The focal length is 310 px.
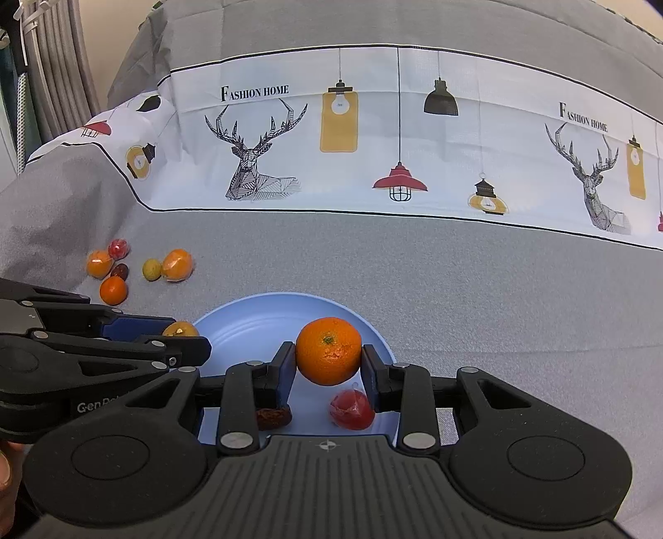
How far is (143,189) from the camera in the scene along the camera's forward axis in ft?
1.504

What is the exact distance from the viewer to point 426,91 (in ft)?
1.393

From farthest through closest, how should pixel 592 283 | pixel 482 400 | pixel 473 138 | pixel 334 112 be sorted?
pixel 334 112 → pixel 473 138 → pixel 592 283 → pixel 482 400

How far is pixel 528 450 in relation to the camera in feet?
0.153

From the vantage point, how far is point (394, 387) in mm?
97

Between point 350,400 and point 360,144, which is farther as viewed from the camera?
point 360,144

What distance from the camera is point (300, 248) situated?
1.225 ft

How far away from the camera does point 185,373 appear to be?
8.6cm

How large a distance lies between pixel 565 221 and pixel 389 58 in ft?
1.286

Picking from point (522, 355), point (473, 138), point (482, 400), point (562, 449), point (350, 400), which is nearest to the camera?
point (562, 449)

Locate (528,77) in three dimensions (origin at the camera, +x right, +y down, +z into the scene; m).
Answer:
(0.350, -0.350, 0.373)

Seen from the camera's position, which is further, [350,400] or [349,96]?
[349,96]

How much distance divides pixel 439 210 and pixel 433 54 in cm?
27.8

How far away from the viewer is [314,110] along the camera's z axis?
473 millimetres

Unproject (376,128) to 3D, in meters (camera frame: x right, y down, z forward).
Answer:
(0.077, -0.242, 0.460)

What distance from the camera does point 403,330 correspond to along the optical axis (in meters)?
0.281

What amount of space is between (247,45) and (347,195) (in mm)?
347

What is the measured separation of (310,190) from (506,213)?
301mm

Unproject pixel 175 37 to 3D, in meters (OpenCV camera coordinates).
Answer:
(-0.304, -0.473, 0.415)

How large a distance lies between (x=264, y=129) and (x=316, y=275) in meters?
0.318

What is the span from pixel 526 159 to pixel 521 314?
305 mm

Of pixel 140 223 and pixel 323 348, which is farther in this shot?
pixel 140 223

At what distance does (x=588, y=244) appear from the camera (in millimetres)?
347
